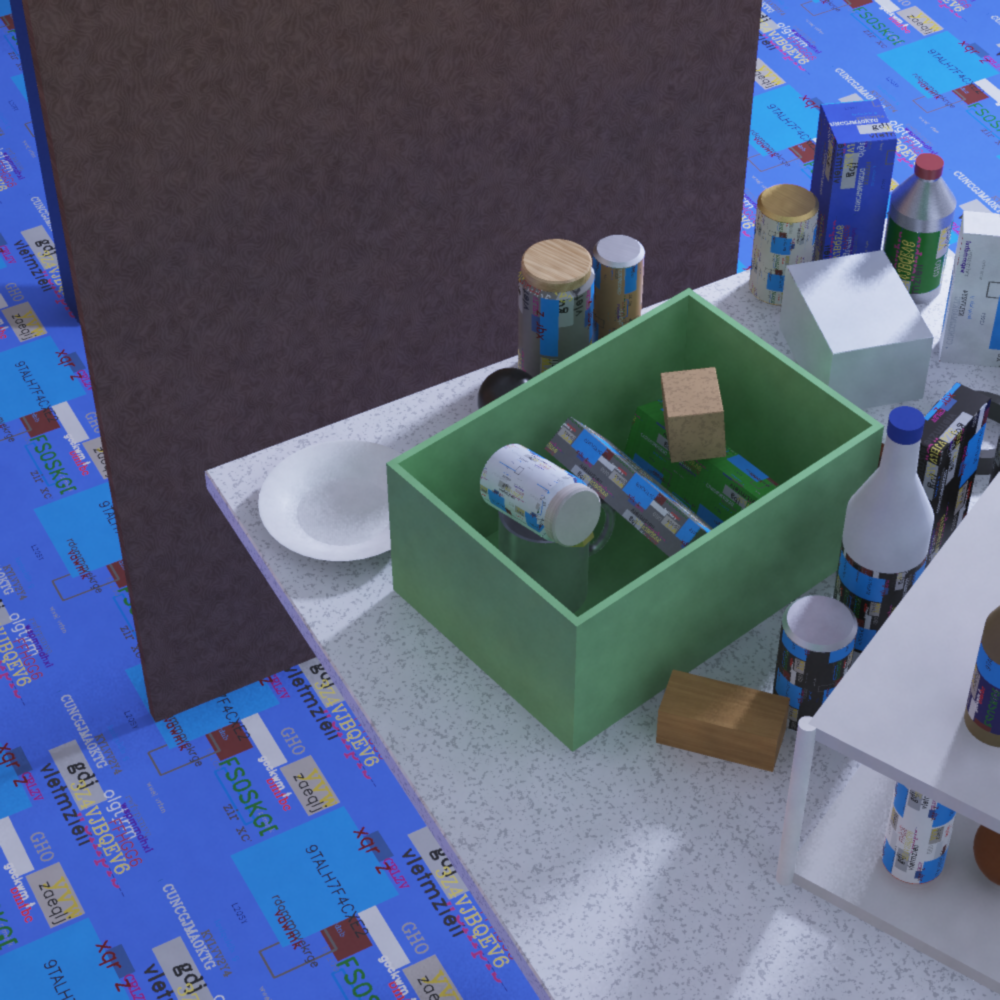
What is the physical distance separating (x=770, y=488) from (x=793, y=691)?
21.9 cm

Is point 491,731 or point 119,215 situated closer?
point 491,731

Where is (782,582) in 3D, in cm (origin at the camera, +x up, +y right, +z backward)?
(-7.8, 26.6, -209.7)

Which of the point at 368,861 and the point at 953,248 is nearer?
the point at 368,861

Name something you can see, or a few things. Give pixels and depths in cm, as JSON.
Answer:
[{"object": "box", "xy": [626, 487], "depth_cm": 205.7}]

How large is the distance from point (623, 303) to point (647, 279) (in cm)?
60.0

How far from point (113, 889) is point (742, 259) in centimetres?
152.3

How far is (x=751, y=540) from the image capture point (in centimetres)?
200.9

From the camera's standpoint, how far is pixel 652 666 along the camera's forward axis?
2.017m

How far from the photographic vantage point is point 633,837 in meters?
1.941

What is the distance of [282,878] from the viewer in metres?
2.809

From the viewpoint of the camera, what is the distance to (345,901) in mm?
2784

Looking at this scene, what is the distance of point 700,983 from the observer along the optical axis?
1.838 metres

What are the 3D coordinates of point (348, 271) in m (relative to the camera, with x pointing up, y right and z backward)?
(0.270, -0.179, -2.634)

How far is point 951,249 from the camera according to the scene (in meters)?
3.686

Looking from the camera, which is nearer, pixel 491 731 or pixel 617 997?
pixel 617 997

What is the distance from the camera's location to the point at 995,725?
172.8cm

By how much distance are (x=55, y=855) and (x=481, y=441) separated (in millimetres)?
1051
